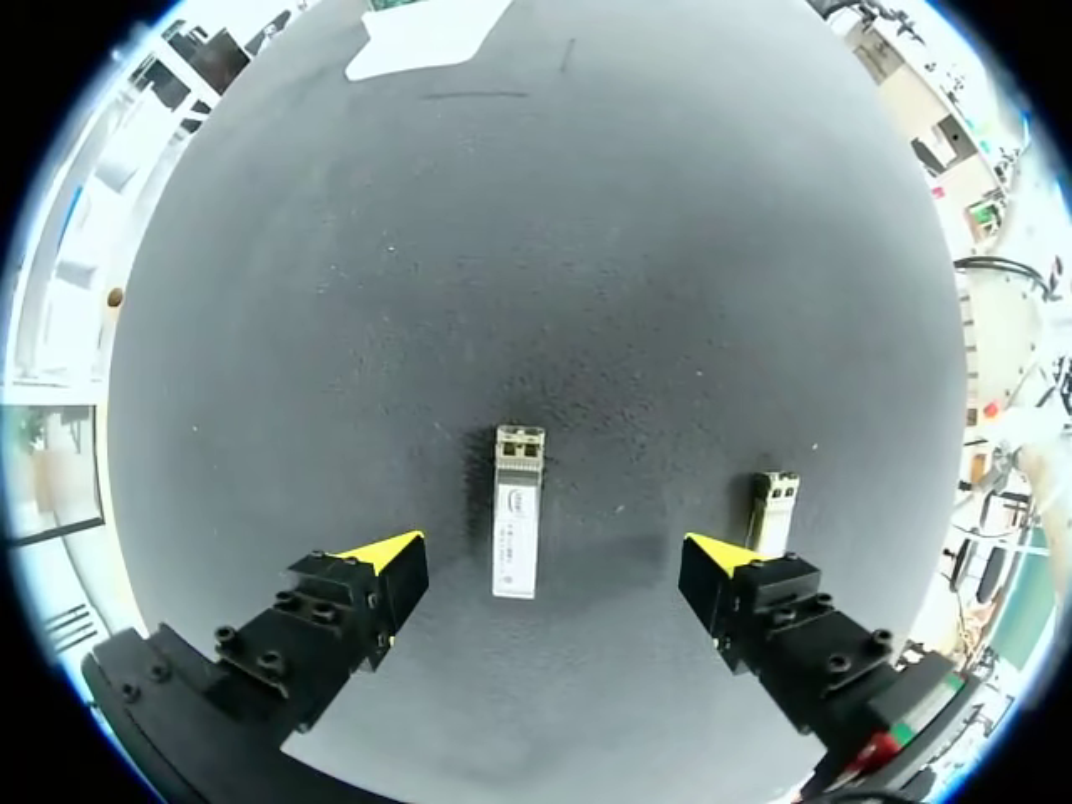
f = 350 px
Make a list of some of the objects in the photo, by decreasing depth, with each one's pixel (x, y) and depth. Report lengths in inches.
silver SFP transceiver module: [774, 493]; 4.2 in
silver SFP transceiver module: [520, 451]; 4.1 in

